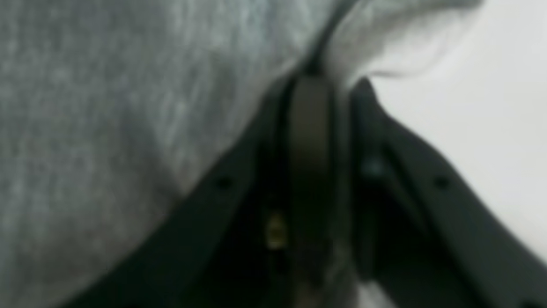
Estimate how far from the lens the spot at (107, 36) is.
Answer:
12.1 cm.
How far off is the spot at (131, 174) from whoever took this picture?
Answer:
12.2 cm.
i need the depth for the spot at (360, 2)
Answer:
Roughly 11.3 cm from the viewpoint.
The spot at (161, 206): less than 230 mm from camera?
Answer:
Yep
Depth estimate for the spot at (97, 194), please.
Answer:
Close to 12.3 cm.
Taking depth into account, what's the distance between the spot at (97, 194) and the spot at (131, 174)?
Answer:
Somewhere around 1.0 cm.
